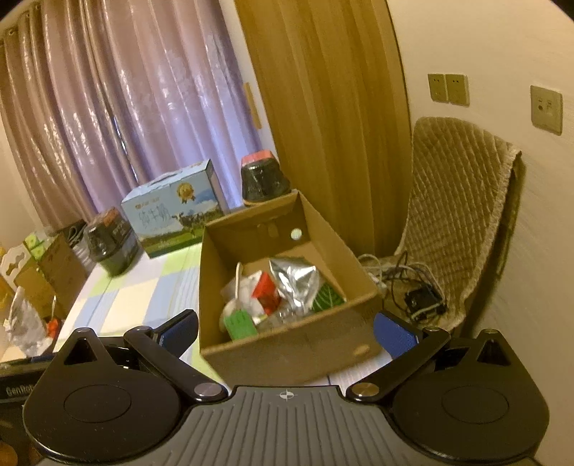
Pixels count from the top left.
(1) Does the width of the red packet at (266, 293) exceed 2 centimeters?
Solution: Yes.
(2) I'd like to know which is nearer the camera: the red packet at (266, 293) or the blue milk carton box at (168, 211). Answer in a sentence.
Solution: It's the red packet.
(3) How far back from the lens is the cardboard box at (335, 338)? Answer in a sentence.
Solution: It's about 30.0 centimeters away.
